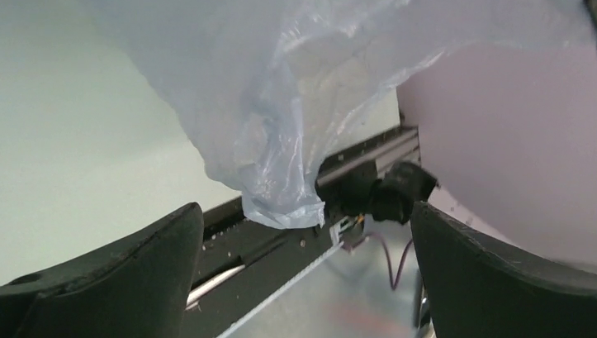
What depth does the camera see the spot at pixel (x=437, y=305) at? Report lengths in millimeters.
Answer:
119 millimeters
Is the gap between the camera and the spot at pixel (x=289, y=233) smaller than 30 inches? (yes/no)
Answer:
yes
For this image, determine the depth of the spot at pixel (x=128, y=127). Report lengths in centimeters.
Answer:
35.2 centimeters
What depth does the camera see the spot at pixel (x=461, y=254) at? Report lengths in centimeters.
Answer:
9.9 centimeters
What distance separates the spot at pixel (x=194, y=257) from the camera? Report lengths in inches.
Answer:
5.5 inches
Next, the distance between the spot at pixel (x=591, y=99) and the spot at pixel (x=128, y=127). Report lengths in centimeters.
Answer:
72.3 centimeters
